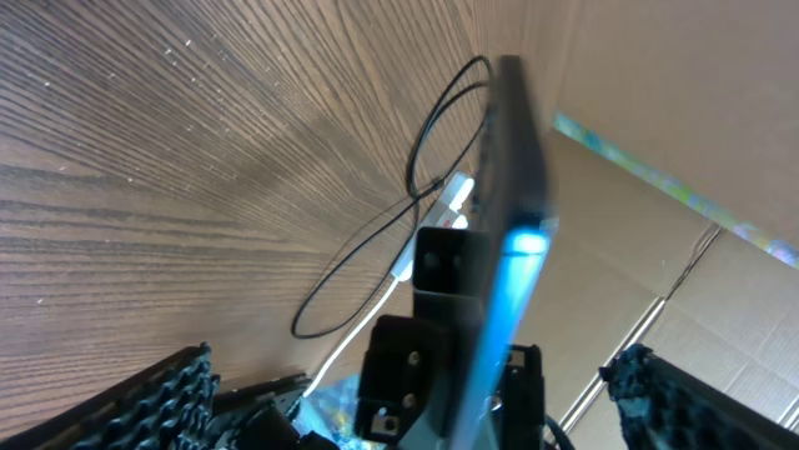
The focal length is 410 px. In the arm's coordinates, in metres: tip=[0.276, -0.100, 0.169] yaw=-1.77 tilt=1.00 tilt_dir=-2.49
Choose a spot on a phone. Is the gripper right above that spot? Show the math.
Phone: pixel (514, 163)
Going straight down, the gripper lands at: (38, 39)
Offset right in the picture ~ 0.041 m
Offset up in the picture ~ 0.035 m (measured in the arm's xy plane; from this camera angle, the point appears below the landing spot)
Picture right, in the arm's axes = (cos(yaw), sin(yaw)) = (cos(-1.77), sin(-1.77)) = (-0.198, -0.980)
Picture up, in the arm's axes = (-sin(yaw), cos(yaw)) = (0.980, -0.198)
Move = offset right * picture right + offset up * picture up = 0.041 * (-0.198, -0.980) + 0.035 * (0.980, -0.198) = (0.026, -0.047) m
Target = tip + move = (0.276, -0.100) + (0.026, -0.047) = (0.302, -0.147) m
Distance to move = sqrt(0.026**2 + (-0.047)**2) = 0.054 m
Lined up (within 0.02 m)? 0.054 >= 0.02, so no
